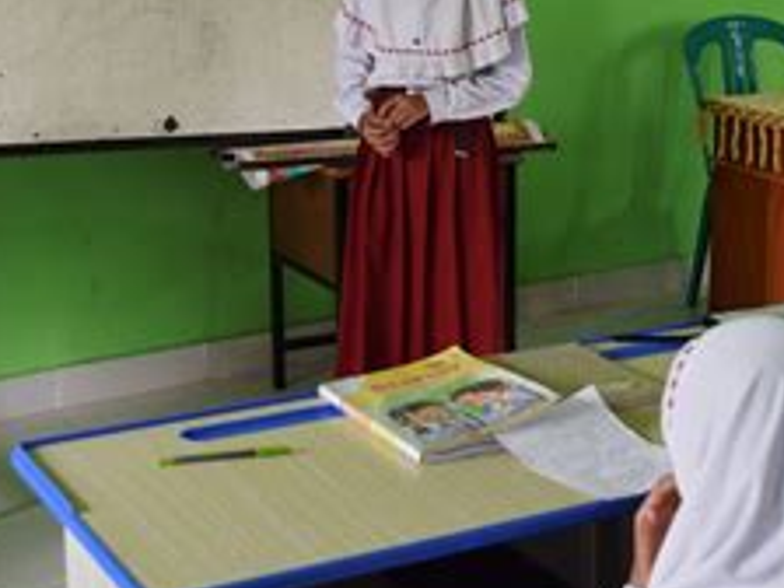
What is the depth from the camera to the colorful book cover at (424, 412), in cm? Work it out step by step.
Opposite edges: (318, 390), (560, 398)
Actual size across the view ≈ 32.7 cm
Apparent size = √((560 − 318)² + (398 − 390)²) = 242 px
Focal length ≈ 1560 px
Distance = focal length × actual size ÷ apparent size = 1560 × 32.7 ÷ 242 = 210.8 cm
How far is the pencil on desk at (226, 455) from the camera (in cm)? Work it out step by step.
Opposite edges: (160, 462), (292, 449)
Actual size across the view ≈ 17.0 cm
Apparent size = √((292 − 160)² + (462 − 449)²) = 133 px
Distance = focal length × actual size ÷ apparent size = 1560 × 17.0 ÷ 133 = 199.4 cm
